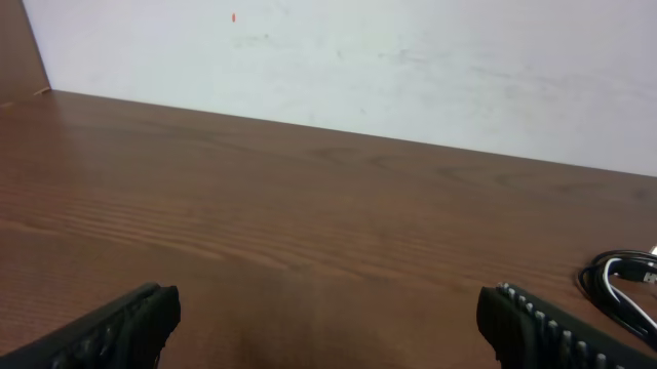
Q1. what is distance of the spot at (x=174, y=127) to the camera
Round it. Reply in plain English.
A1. The camera is separated from the spot at (x=174, y=127) by 54 centimeters.

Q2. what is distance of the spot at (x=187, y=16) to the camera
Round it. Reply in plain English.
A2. The camera is separated from the spot at (x=187, y=16) by 54 centimeters.

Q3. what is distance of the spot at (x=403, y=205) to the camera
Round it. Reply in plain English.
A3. The camera is separated from the spot at (x=403, y=205) by 44 centimeters.

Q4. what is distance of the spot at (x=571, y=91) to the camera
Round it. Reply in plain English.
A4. The camera is separated from the spot at (x=571, y=91) by 55 centimeters.

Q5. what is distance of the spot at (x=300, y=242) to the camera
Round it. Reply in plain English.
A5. The camera is separated from the spot at (x=300, y=242) by 35 centimeters.

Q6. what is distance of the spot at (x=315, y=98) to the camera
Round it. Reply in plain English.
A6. The camera is separated from the spot at (x=315, y=98) by 59 centimeters.

